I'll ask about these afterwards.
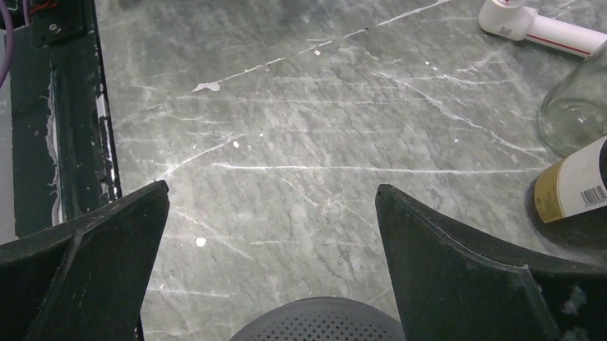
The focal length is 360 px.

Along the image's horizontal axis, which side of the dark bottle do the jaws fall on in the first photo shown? Left
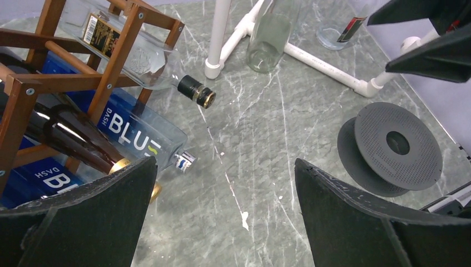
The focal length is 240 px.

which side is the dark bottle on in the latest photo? Left
